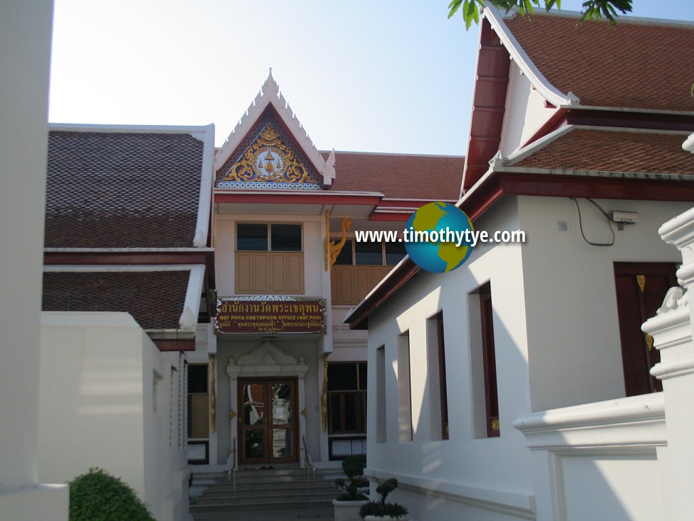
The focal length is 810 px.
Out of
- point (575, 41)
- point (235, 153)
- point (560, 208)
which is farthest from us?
point (235, 153)

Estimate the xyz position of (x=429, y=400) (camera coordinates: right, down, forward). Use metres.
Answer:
(1.20, 2.02, 11.77)

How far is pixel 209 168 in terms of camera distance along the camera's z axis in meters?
13.5

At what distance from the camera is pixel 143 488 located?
8.18 metres

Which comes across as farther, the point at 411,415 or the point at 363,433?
the point at 363,433

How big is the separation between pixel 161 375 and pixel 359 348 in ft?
38.6

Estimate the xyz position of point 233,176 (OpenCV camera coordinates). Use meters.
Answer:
(-2.85, -2.12, 20.52)

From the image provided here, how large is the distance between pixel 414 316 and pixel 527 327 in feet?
15.9

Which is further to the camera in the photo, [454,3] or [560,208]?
[560,208]

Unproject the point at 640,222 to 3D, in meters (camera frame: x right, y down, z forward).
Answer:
(3.02, -0.39, 8.40)

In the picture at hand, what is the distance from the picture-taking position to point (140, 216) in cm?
1224

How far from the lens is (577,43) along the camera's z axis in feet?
39.4

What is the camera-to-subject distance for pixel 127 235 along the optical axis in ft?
38.3

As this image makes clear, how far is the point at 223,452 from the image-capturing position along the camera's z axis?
20.4 m

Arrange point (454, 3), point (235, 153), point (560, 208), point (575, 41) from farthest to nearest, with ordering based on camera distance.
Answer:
point (235, 153) → point (575, 41) → point (560, 208) → point (454, 3)

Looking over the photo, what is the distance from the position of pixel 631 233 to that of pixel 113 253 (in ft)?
22.3

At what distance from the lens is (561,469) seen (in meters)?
7.27

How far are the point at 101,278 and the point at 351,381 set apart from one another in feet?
38.0

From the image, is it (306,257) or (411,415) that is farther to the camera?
(306,257)

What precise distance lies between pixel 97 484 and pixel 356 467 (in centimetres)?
885

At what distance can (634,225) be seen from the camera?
27.5 feet

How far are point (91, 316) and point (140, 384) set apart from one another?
858mm

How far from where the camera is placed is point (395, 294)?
14015 millimetres
